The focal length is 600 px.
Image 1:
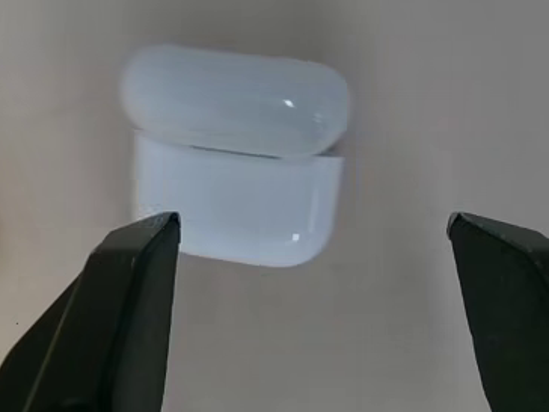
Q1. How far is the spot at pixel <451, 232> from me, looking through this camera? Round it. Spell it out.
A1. eleven centimetres

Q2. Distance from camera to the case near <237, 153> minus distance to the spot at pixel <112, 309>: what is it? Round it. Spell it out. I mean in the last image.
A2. six centimetres

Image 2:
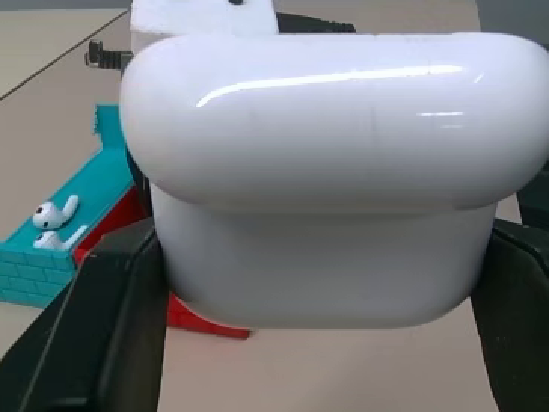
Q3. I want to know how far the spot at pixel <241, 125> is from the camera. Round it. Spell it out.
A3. seven centimetres

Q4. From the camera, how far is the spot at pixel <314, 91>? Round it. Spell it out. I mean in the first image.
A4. twelve centimetres

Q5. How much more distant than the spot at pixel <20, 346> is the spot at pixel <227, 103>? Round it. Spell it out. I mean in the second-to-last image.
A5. six centimetres

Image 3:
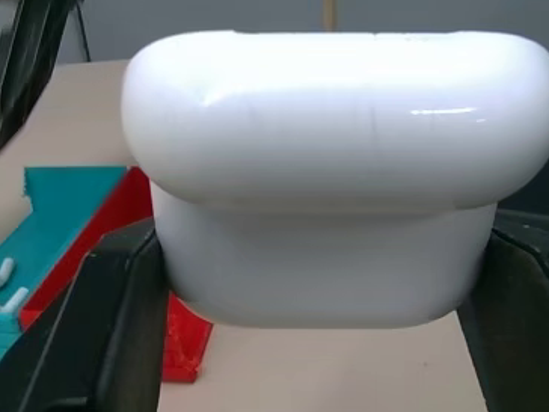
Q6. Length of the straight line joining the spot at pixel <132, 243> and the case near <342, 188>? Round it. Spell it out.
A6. three centimetres

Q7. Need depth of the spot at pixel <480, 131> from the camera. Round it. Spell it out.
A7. six centimetres

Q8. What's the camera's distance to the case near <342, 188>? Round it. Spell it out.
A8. seven centimetres

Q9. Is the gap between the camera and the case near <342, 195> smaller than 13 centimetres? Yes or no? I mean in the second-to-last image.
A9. yes

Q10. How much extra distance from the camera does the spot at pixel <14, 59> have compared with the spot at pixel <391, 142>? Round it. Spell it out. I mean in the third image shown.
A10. sixteen centimetres

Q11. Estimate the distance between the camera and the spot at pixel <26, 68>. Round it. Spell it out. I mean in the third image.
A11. twenty-three centimetres

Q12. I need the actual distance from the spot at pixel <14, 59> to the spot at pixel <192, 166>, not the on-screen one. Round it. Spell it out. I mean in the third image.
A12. nineteen centimetres

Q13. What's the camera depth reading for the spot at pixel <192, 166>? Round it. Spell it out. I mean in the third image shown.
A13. seven centimetres

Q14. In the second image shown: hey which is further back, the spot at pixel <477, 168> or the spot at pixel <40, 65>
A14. the spot at pixel <40, 65>

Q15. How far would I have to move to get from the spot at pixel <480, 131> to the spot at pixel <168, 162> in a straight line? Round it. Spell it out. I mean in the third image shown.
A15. three centimetres

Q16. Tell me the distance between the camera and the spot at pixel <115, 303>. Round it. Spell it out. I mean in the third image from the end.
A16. seven centimetres

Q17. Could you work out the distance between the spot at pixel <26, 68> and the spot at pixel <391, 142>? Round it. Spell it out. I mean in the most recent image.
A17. twenty-one centimetres

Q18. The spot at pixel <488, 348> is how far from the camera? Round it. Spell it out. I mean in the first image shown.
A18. nine centimetres

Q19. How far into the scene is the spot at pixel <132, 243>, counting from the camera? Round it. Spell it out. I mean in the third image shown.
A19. eight centimetres

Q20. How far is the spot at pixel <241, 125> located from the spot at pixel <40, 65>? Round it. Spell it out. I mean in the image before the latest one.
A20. fifty-one centimetres

